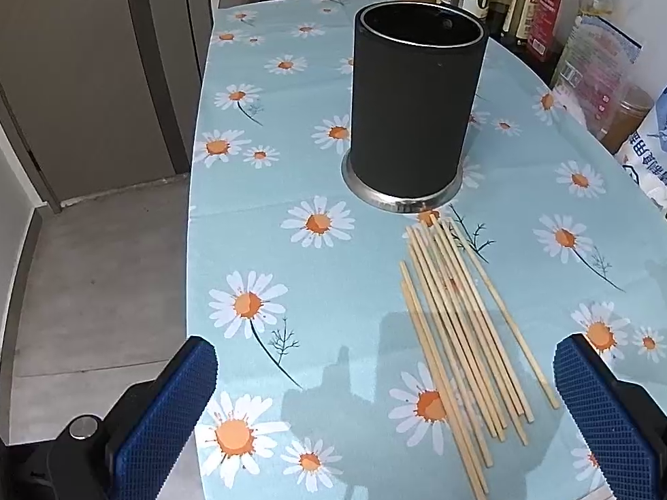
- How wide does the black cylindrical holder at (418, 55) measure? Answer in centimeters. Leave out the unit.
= 9.8
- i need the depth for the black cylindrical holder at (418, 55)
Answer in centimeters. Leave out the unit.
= 28.1
